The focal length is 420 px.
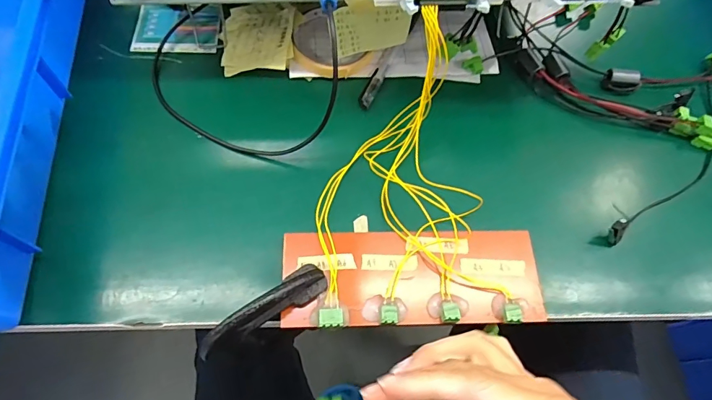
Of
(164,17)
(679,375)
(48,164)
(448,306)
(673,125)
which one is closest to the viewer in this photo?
(448,306)

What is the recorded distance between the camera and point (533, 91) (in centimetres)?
42.2

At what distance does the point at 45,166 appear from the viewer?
0.35 metres

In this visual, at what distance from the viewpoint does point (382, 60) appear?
426 mm

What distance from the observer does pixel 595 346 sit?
484mm

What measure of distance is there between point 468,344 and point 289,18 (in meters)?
0.34

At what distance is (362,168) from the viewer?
1.224 ft

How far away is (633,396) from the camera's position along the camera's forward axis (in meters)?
1.11

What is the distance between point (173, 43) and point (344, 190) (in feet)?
0.76

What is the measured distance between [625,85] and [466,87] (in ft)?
0.51

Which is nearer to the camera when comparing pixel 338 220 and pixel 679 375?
pixel 338 220

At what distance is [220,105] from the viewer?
405 millimetres

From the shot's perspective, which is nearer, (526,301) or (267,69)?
(526,301)

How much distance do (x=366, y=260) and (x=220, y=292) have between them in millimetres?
114

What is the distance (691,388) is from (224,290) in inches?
45.16

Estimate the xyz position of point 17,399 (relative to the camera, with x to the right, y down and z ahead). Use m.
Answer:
(-0.736, 0.434, 0.919)

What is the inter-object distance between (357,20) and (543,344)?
419 mm

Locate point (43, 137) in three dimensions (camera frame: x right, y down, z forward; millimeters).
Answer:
(-257, -51, 347)

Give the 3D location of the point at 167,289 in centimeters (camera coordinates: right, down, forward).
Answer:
(-14.5, 6.8, 32.4)

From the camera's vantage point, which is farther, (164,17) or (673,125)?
(164,17)

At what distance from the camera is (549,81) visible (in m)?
0.41

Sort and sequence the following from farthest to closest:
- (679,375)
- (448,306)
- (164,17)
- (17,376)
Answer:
1. (679,375)
2. (17,376)
3. (164,17)
4. (448,306)

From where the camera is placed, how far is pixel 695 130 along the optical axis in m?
0.39
